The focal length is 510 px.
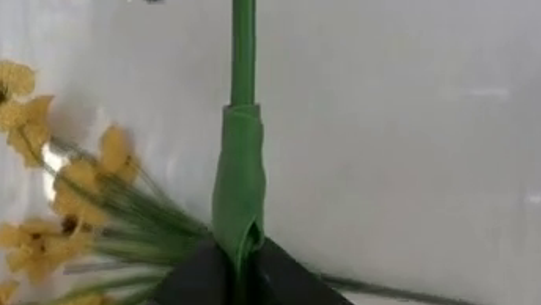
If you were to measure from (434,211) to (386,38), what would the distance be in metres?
0.105

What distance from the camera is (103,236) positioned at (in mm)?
269

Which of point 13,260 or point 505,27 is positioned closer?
point 13,260

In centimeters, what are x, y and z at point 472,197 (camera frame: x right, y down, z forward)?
(11.7, 2.7, 32.1)

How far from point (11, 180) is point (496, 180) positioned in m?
0.283

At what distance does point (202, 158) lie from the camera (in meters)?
0.292

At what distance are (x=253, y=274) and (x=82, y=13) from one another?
243mm

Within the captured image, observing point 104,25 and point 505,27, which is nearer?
point 104,25

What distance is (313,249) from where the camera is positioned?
30.2 cm

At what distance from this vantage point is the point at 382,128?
31.2cm

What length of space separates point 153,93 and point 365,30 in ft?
0.424

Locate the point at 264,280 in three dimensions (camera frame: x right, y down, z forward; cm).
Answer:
(-0.1, 2.1, 8.3)

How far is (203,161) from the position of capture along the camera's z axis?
292 millimetres

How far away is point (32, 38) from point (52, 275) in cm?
13.5

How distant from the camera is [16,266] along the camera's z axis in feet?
0.851

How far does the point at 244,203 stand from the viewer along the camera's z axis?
9.7 cm

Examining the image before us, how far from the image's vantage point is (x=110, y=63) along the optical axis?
28.4cm

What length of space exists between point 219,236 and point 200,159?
0.197 meters

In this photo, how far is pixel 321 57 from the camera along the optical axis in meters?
0.307

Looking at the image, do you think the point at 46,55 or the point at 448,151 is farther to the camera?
the point at 448,151

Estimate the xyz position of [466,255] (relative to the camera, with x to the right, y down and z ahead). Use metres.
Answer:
(0.113, 0.061, 0.319)
